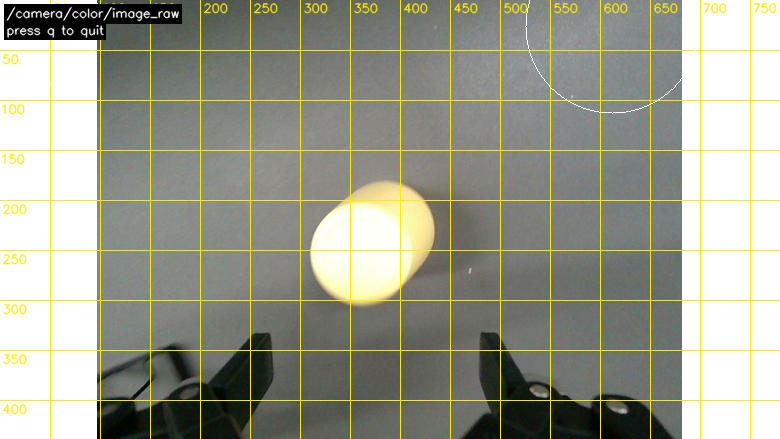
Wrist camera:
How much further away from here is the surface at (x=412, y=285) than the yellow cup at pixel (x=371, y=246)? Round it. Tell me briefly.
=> 9cm more distance.
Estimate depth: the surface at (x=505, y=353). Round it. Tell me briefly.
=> Around 13cm.
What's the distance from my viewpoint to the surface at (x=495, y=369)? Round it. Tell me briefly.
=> Roughly 12cm from the viewpoint.
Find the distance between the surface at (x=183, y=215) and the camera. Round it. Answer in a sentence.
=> It's roughly 29cm from the lens.
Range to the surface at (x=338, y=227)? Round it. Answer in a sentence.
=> Its depth is about 19cm.
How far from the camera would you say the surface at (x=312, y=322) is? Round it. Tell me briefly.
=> 29cm.
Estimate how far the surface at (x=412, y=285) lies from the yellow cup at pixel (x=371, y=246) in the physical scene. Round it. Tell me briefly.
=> Best guess: 10cm.
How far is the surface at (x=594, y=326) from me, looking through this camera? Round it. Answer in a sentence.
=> It's about 27cm away.
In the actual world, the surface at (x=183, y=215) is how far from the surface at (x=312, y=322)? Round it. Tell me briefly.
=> Approximately 14cm.
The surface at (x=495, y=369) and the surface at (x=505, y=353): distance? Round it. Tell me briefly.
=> 1cm
